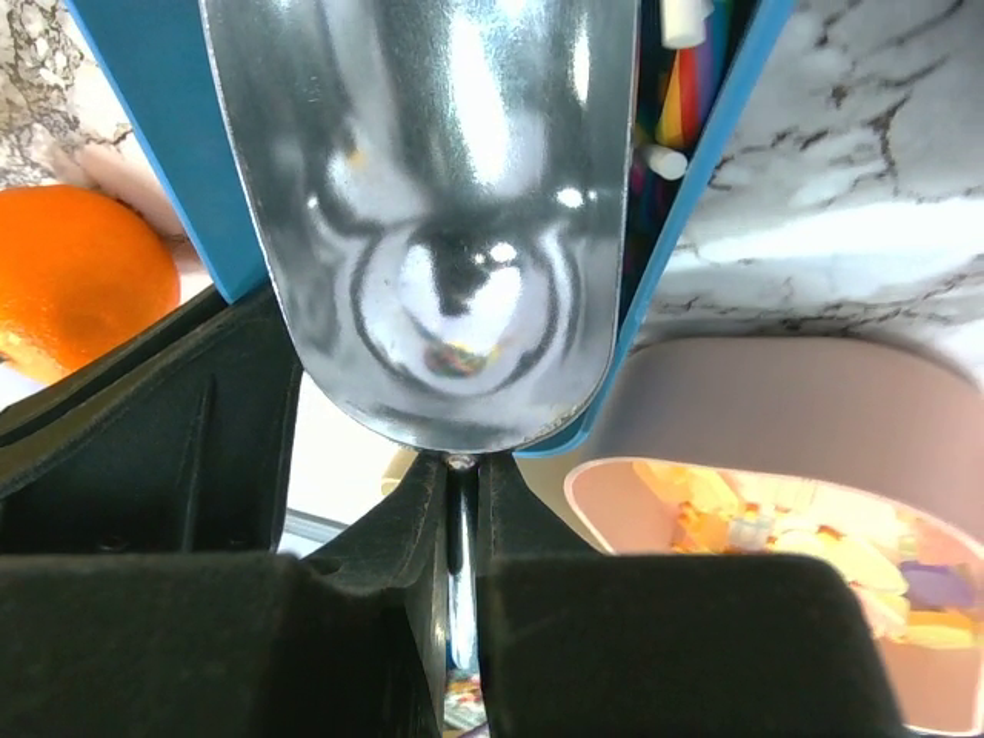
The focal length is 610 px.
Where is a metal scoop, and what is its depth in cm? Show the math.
Position in the image: (429, 200)
Endpoints: (257, 226), (623, 226)
Size in pixels = 623 - 257 = 366 px
Physical size ~ 5.7 cm
Distance = focal length * physical size / size in pixels = 610 * 5.7 / 366 = 9.5 cm
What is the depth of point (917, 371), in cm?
12.8
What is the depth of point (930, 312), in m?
0.127
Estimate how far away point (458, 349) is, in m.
0.105
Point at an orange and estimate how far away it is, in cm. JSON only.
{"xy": [77, 275], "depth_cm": 20.4}
